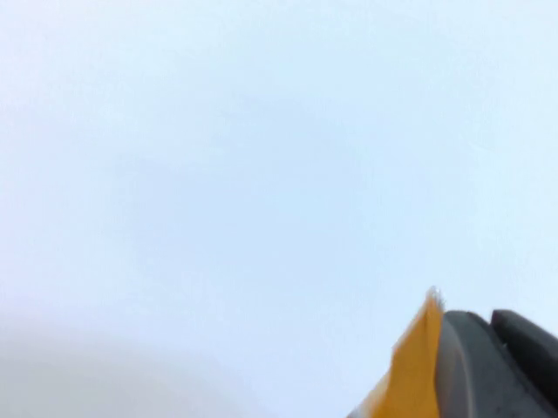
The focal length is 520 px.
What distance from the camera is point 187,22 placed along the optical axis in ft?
1.174

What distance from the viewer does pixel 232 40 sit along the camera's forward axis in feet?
1.192

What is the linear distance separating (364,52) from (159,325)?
251 mm

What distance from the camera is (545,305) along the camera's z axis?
0.456 metres

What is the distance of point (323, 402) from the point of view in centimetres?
46.1

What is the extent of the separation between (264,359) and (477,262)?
19.3 centimetres

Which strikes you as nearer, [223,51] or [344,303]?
[223,51]

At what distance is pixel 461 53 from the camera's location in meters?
0.378

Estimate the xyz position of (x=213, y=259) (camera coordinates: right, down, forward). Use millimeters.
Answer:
(-47, 33, 395)

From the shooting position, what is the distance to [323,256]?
0.416 m

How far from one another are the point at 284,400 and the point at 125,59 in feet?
0.992

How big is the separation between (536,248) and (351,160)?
0.580 ft

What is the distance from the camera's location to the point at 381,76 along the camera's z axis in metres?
0.378

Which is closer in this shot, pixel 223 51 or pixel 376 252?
pixel 223 51

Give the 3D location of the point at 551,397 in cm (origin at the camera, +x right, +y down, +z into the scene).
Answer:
(4.5, 2.9, 8.6)

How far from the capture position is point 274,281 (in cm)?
41.8

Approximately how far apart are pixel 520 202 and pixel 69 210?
1.128 feet

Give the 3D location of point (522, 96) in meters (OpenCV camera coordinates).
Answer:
(0.183, -0.089, 0.393)

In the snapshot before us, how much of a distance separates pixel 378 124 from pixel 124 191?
19.3 centimetres

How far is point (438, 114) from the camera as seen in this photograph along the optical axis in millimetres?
391
